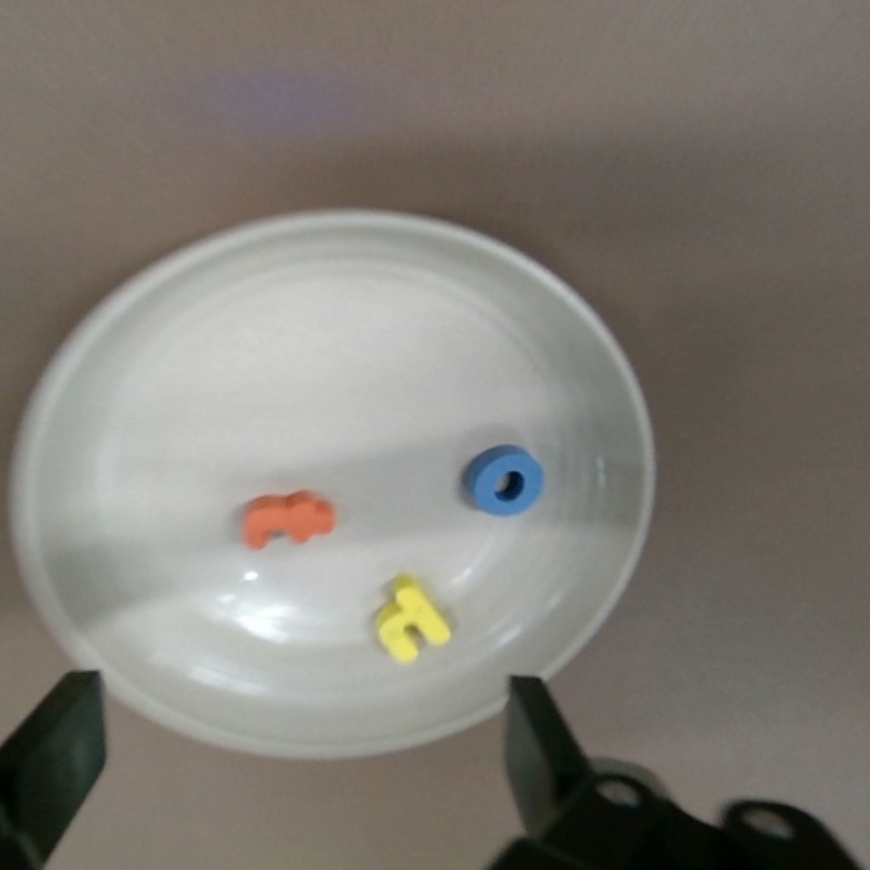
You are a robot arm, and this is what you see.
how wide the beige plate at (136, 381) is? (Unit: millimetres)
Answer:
196 millimetres
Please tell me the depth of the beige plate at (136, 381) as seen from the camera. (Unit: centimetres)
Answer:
21.1 centimetres
